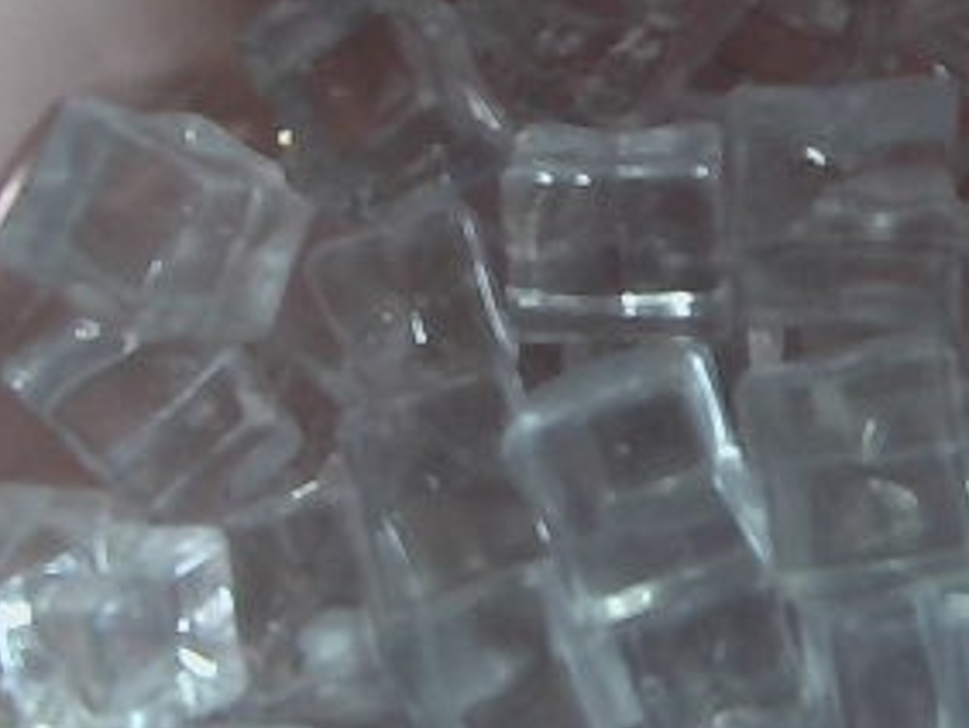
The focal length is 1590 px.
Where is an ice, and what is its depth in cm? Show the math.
Location: (163, 228)
Endpoints: (33, 156), (280, 293)
Size in the image = √((280 - 33)² + (293 - 156)²) = 282 px
Actual size ≈ 2.9 cm
Depth = focal length · actual size / size in the image = 1590 · 2.9 / 282 = 16.4 cm
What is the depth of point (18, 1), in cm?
14.1
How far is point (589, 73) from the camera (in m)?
0.178
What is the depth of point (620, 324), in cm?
17.1
